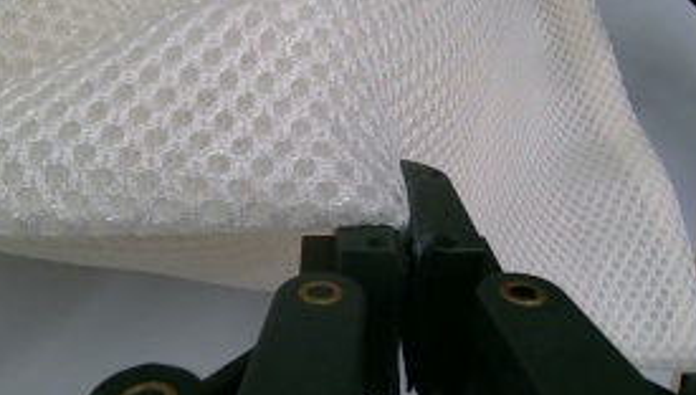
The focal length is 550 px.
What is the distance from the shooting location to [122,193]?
90 mm

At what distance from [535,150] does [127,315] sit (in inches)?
6.21

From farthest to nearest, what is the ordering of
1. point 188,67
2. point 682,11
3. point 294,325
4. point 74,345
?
point 682,11, point 74,345, point 188,67, point 294,325

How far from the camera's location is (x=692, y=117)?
0.327m

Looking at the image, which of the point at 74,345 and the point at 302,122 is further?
the point at 74,345

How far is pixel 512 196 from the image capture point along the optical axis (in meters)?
0.201

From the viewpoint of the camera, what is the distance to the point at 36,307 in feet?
0.470

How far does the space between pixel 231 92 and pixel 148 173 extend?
0.068 feet

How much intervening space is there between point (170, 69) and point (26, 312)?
0.088 meters

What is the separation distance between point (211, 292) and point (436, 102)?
0.089 m

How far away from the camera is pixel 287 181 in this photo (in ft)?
0.322

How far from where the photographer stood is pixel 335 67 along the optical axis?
11.4 cm

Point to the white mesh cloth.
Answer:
[213,112]

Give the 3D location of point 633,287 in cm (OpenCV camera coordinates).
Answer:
(9.4, 3.0, 18.2)

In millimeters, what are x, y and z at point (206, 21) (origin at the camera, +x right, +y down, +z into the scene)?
(-26, -32, 99)

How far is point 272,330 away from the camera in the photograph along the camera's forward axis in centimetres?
6.9

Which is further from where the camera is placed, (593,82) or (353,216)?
(593,82)

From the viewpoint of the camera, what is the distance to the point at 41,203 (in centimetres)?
8.5
